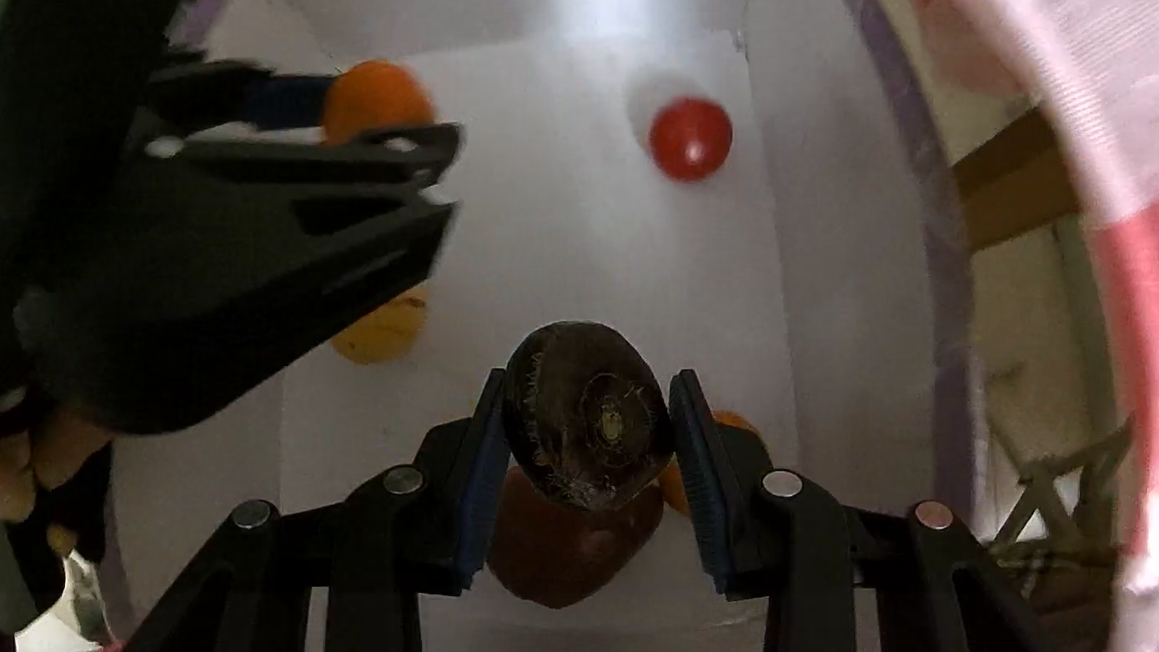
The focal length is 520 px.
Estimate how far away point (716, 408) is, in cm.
20.1
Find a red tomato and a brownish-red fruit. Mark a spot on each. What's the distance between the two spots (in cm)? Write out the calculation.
Red tomato: pixel (693, 132), depth ≈ 20.8 cm
Brownish-red fruit: pixel (554, 554), depth ≈ 14.7 cm
Offset across the image ≈ 15.8 cm
Depth offset = 20.8 − 14.7 = 6.1 cm
Distance = √(offset across the image² + depth offset²) = √(15.8² + 6.1²) = 16.9 cm
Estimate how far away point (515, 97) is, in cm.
25.4
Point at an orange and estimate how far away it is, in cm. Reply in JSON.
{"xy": [373, 95], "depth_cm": 14.2}
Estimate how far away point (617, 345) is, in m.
0.113
